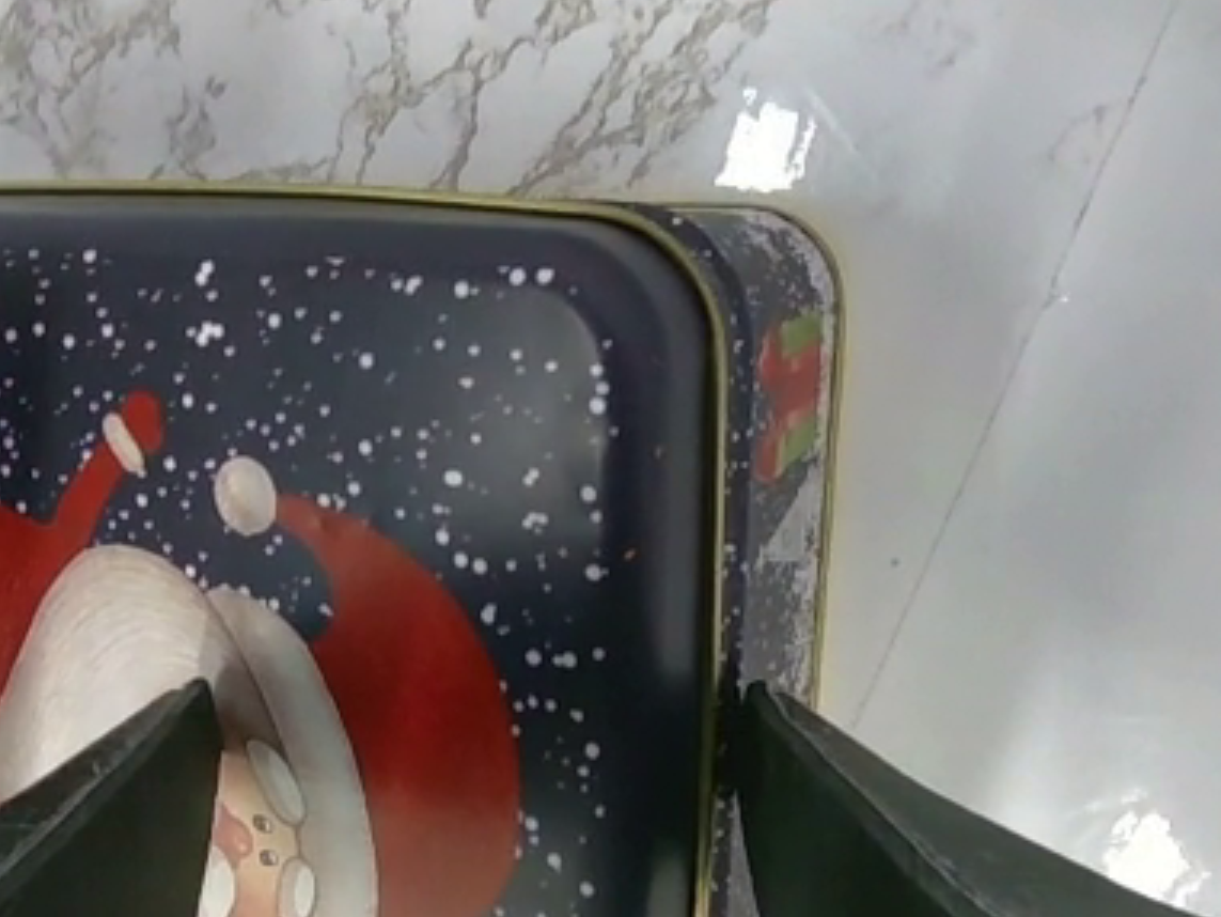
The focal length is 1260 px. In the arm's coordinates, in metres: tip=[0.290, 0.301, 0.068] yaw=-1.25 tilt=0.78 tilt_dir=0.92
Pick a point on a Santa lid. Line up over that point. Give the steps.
Santa lid: at (405, 671)
Spot straight below the gripper: (471, 723)
Error right in the picture ≈ -0.003 m
Error up in the picture ≈ 0.008 m
Picture right, in the arm's axes = (cos(yaw), sin(yaw)) = (cos(-1.25), sin(-1.25)) = (0.315, -0.949)
Picture up, in the arm's axes = (-sin(yaw), cos(yaw)) = (0.949, 0.315)
Move = error right × picture right + error up × picture up = -0.003 × (0.315, -0.949) + 0.008 × (0.949, 0.315) = (0.007, 0.005) m
Goal = tip + move = (0.290, 0.301) + (0.007, 0.005) = (0.297, 0.306) m
Length of the move = √(0.007² + 0.005²) = 0.009 m
Lined up already (within 0.02 m)? 0.009 < 0.02, so yes
